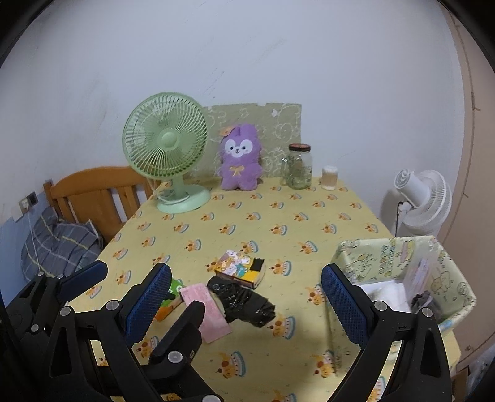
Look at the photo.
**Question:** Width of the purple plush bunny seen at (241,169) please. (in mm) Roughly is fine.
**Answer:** About 124 mm

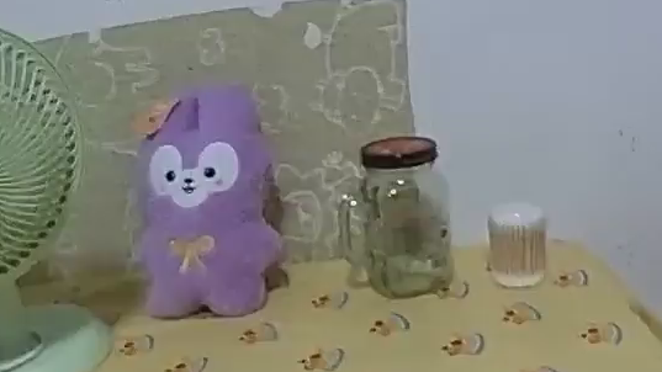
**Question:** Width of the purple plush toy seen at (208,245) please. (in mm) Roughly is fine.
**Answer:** About 119 mm

